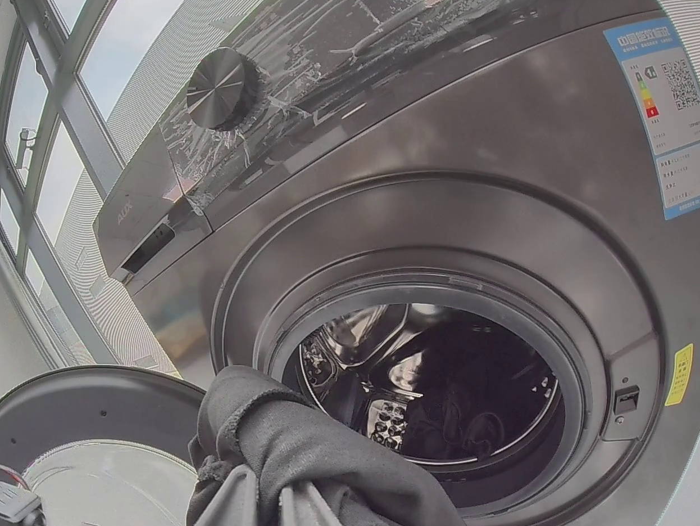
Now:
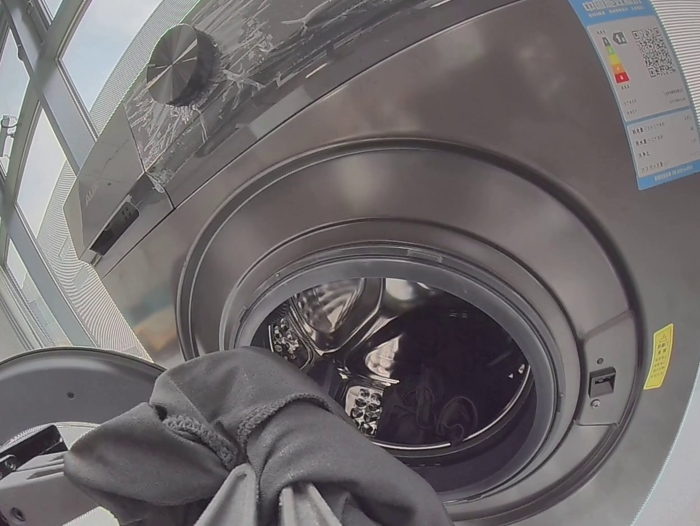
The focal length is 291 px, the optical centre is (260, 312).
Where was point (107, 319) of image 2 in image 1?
[124, 326]
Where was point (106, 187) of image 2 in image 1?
[140, 207]
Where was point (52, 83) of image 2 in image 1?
[71, 97]
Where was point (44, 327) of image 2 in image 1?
[61, 334]
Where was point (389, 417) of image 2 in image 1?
[414, 432]
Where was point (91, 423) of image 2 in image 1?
[124, 441]
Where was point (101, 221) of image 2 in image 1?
[135, 240]
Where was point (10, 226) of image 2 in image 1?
[29, 237]
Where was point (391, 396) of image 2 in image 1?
[416, 411]
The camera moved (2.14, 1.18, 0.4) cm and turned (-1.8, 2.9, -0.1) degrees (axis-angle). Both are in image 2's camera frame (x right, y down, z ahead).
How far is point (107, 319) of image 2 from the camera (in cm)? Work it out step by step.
Same point in image 1: (124, 326)
Lens distortion: too large to triangulate
Estimated depth ≈ 194.7 cm
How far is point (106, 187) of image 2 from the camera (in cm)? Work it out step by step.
Same point in image 1: (140, 207)
Lens distortion: too large to triangulate
Estimated depth ≈ 26.9 cm
